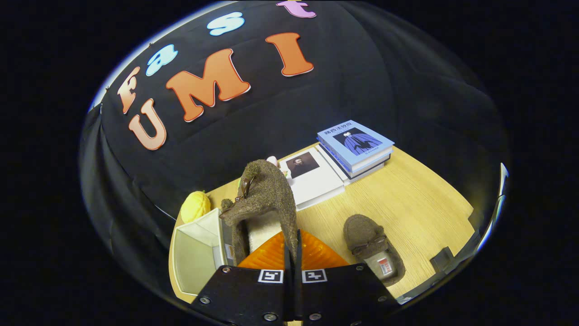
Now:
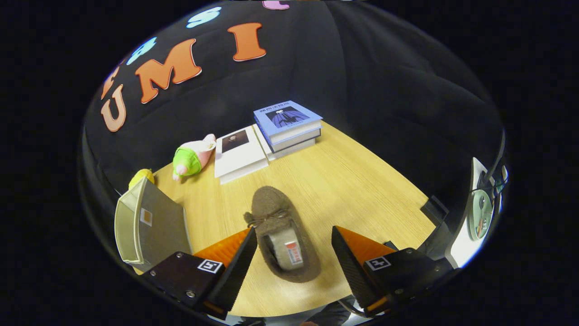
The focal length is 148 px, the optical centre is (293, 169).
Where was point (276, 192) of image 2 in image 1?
[368, 220]
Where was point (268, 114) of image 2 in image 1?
[336, 137]
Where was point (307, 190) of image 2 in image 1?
[387, 213]
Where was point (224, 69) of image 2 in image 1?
[274, 85]
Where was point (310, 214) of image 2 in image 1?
[391, 233]
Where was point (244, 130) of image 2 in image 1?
[308, 152]
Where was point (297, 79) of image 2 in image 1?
[347, 94]
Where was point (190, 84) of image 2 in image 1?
[240, 101]
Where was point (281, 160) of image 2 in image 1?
[356, 185]
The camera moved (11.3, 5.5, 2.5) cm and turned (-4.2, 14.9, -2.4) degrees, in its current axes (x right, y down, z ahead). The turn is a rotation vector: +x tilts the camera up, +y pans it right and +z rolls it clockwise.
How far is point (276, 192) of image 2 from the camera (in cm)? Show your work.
Same point in image 1: (368, 220)
Lens distortion: too large to triangulate
Depth by eye ~ 28.3 cm
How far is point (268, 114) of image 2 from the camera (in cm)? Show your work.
Same point in image 1: (336, 137)
Lens distortion: too large to triangulate
Depth by eye ~ 49.3 cm
